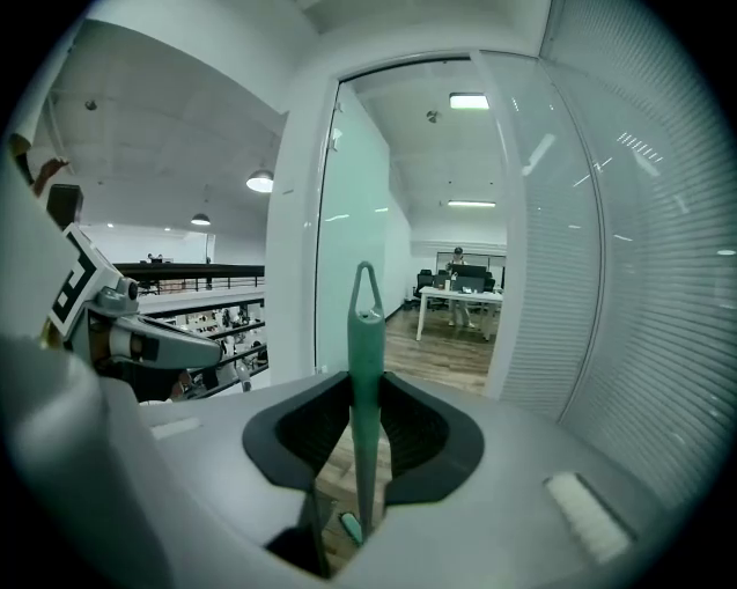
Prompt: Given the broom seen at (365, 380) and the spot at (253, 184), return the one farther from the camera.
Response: the spot at (253, 184)

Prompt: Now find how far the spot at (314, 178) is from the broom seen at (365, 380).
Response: approximately 1014 mm

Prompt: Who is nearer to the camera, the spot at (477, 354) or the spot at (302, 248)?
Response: the spot at (302, 248)

